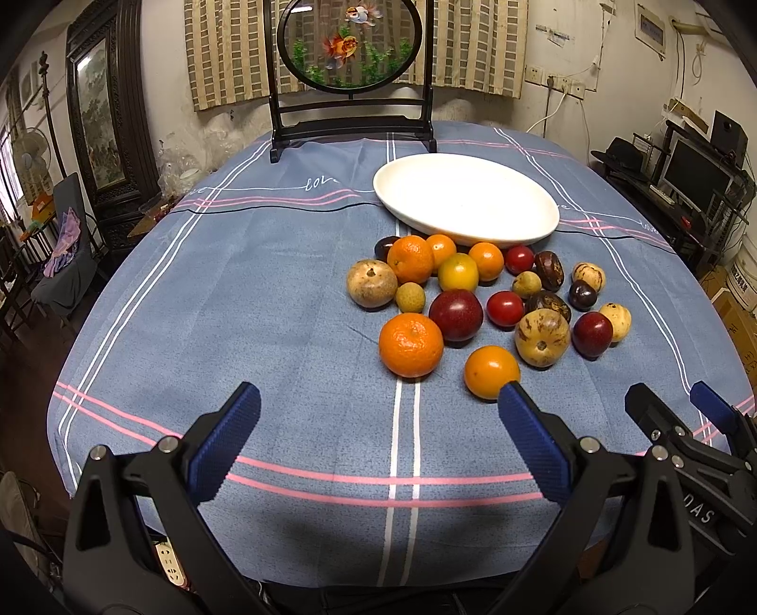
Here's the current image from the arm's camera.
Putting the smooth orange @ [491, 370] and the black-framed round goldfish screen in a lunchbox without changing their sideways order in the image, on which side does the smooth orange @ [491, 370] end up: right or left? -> right
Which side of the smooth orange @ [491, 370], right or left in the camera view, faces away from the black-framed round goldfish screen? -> right
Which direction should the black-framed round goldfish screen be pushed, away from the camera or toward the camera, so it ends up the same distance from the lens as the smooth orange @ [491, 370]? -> toward the camera
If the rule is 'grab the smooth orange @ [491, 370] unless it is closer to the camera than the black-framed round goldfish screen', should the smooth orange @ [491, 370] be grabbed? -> no
